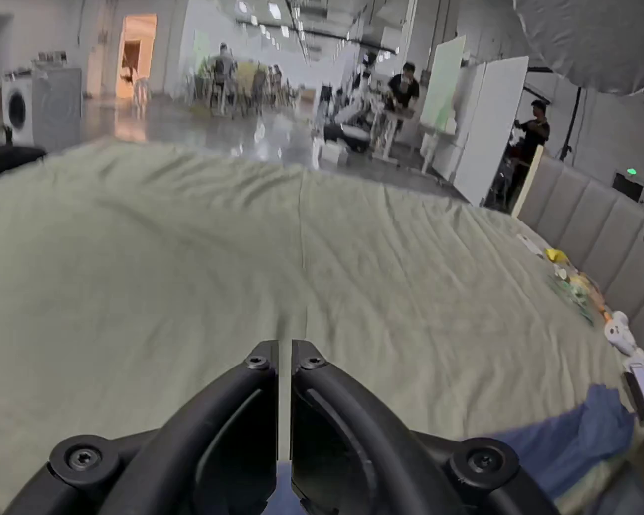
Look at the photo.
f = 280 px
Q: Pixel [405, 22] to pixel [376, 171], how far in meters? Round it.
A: 4.4 meters
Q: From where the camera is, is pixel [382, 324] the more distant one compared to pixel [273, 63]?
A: Nope
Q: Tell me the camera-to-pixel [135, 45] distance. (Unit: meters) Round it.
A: 4.5 meters
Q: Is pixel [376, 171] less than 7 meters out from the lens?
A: Yep
